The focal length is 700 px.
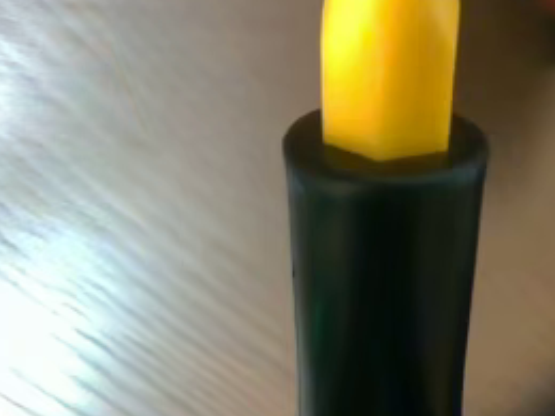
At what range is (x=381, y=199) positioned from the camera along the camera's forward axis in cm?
6.5

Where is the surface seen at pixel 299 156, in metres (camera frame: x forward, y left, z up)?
(0.071, -0.003, 0.005)

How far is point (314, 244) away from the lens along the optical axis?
0.07 m

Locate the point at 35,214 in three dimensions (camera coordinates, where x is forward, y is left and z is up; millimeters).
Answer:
(151, 48, -2)

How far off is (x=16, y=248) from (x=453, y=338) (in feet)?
0.36

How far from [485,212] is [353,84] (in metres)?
0.10

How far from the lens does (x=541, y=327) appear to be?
0.17 meters

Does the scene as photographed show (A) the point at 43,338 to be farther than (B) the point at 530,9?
Yes

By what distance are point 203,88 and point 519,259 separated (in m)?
0.08

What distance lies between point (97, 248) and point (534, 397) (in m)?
0.12

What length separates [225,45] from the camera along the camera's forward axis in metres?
0.14

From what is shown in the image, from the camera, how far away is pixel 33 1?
0.13 metres

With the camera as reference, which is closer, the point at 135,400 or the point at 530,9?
the point at 530,9

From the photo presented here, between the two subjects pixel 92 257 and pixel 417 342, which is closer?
pixel 417 342

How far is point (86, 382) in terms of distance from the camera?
16.8cm

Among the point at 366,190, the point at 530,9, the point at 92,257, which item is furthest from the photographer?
the point at 92,257

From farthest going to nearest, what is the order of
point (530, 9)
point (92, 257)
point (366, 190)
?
1. point (92, 257)
2. point (530, 9)
3. point (366, 190)

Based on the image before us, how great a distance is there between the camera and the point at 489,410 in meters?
0.18

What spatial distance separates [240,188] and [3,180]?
1.81 inches

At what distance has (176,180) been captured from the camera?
0.486 ft

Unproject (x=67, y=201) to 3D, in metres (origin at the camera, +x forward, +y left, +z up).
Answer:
(0.150, 0.042, 0.001)

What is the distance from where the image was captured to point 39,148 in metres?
0.14
